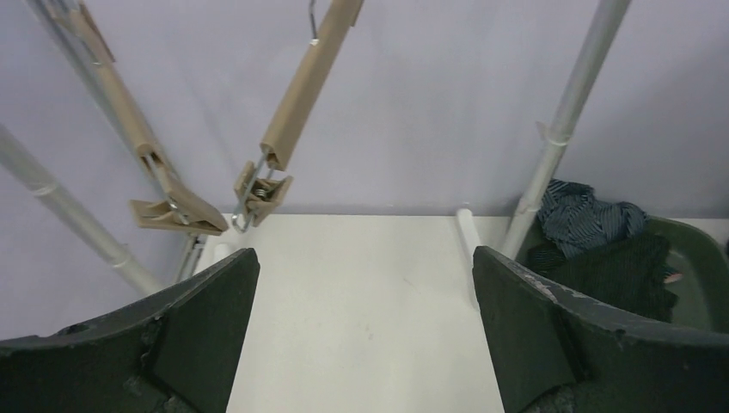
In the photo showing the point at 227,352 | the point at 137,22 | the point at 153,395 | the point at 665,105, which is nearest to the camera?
the point at 153,395

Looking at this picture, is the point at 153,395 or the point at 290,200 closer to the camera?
the point at 153,395

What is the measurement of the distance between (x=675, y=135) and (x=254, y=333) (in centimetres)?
76.4

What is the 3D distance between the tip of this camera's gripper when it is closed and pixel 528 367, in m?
0.071

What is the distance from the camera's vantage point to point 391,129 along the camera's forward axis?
2.004 feet

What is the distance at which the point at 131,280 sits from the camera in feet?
1.375

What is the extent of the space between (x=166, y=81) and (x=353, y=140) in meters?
0.297

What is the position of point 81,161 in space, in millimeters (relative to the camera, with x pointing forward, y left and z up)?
(510, 401, 65)

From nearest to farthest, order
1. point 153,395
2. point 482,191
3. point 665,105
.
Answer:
point 153,395 < point 665,105 < point 482,191

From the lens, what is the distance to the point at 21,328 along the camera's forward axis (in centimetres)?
43.0

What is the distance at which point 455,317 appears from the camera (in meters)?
0.619

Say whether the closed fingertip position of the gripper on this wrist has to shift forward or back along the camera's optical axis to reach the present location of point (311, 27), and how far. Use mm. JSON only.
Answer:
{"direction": "forward", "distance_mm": 337}

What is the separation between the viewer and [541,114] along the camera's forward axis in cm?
58.1

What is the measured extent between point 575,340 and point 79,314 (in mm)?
633

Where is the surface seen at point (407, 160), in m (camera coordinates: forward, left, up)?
(0.661, -0.067, 0.084)

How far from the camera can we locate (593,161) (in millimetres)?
650

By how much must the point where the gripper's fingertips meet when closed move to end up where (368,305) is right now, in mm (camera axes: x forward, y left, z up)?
(486, 1, -149)

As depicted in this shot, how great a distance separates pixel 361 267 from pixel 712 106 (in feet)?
2.000

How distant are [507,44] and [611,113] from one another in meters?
0.219

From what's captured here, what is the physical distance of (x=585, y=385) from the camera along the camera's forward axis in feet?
0.242

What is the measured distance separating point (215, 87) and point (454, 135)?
38.2cm

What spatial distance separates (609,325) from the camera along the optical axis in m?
0.071

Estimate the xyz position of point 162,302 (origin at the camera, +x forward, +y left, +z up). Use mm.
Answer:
(91, 51, -23)

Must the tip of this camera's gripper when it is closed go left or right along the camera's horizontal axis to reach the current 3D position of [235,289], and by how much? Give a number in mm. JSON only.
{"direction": "left", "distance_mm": 43}

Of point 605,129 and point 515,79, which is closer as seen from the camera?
point 515,79

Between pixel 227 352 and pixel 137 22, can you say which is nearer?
pixel 227 352

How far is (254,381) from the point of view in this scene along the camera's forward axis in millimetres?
562
